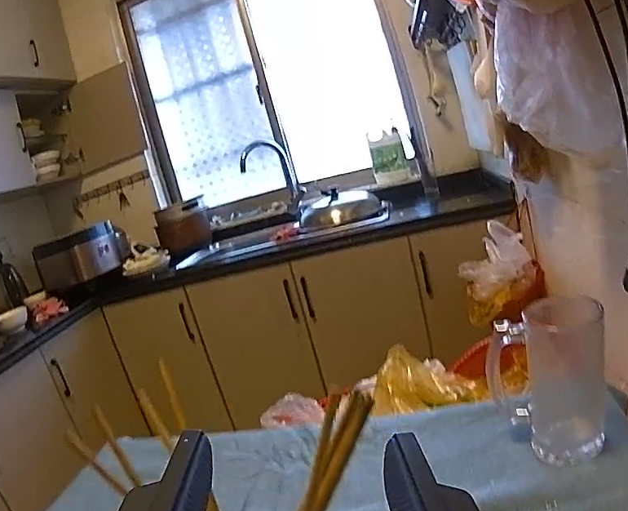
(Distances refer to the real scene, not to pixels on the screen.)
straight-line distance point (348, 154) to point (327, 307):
78 cm
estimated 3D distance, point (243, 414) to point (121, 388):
46 cm
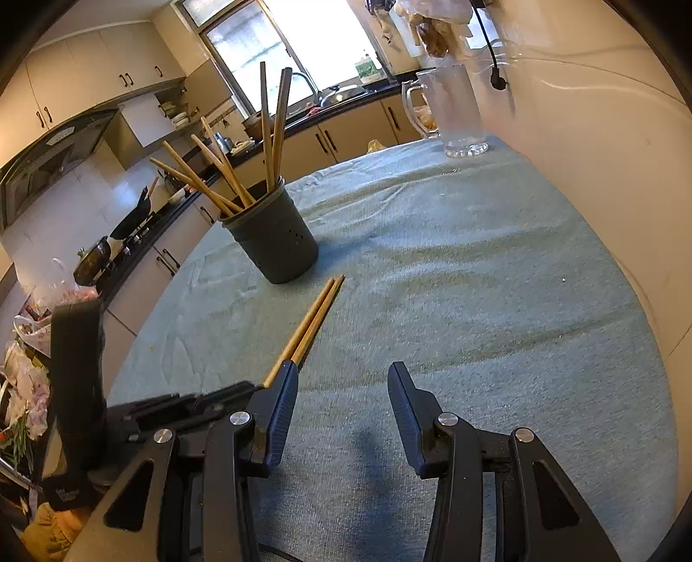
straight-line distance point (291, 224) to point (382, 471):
24 cm
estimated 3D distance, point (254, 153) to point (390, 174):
134 cm
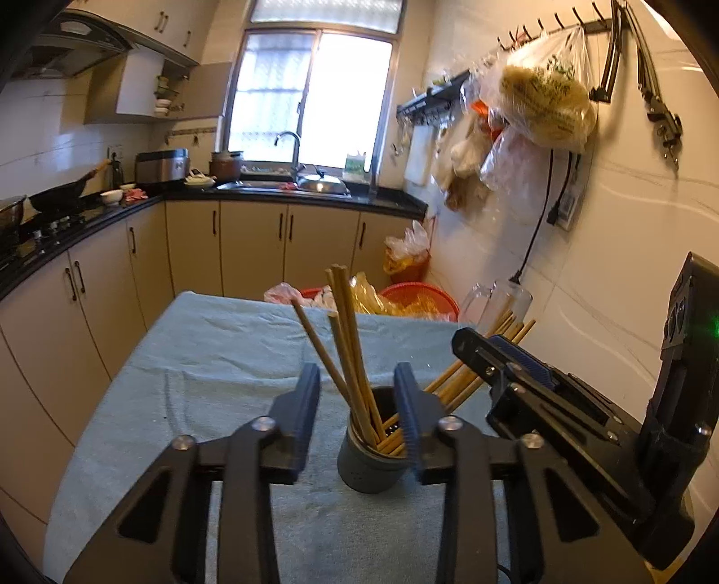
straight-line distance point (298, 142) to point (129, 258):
127 cm
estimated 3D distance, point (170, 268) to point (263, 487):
172 cm
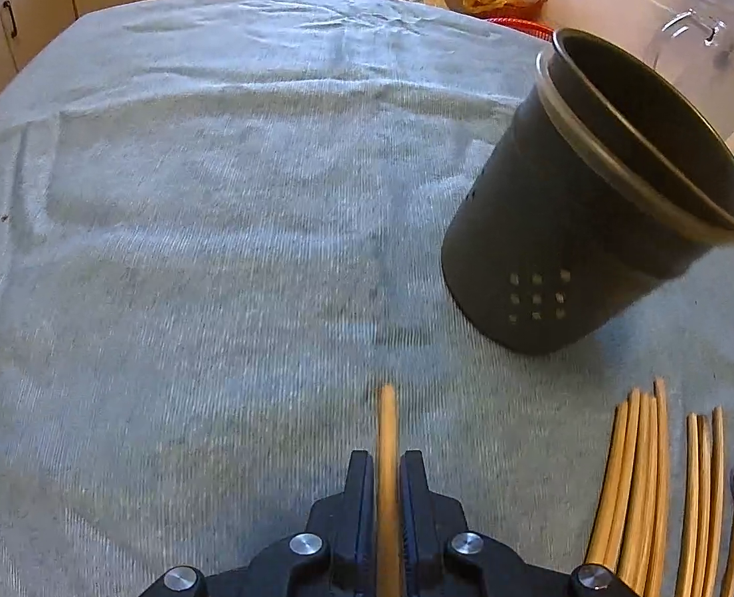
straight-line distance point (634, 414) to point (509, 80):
23 cm
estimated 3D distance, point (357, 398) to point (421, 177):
10 cm
